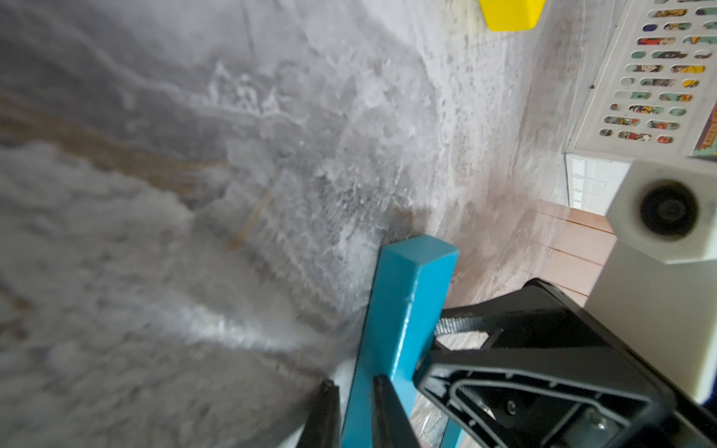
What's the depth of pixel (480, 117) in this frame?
11.7 cm
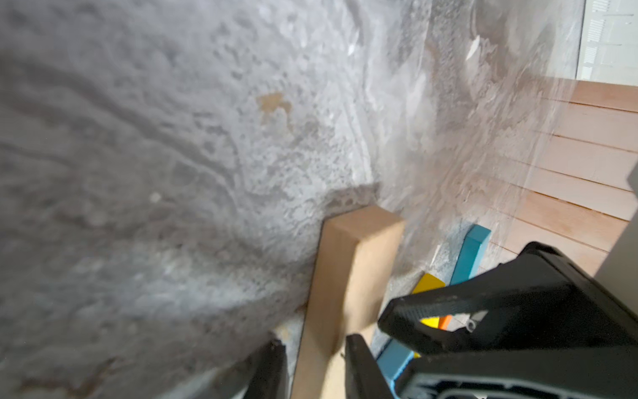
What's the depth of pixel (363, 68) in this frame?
7.7 cm
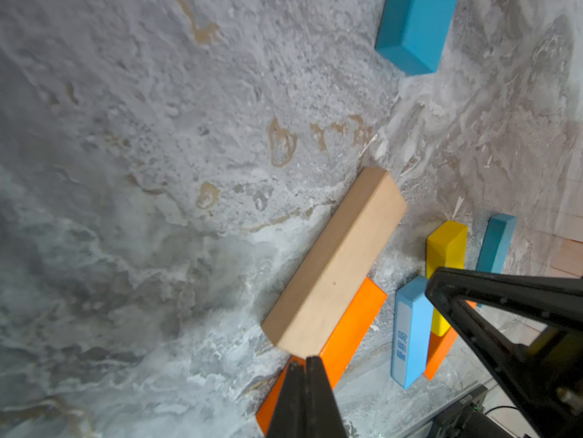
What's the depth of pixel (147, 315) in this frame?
9.1 cm
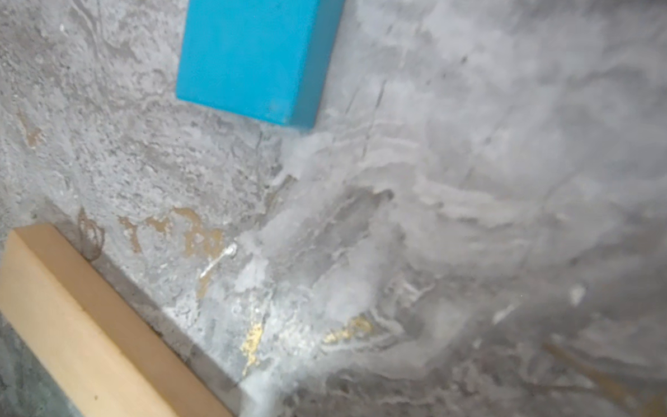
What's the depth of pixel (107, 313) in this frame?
9.7 cm
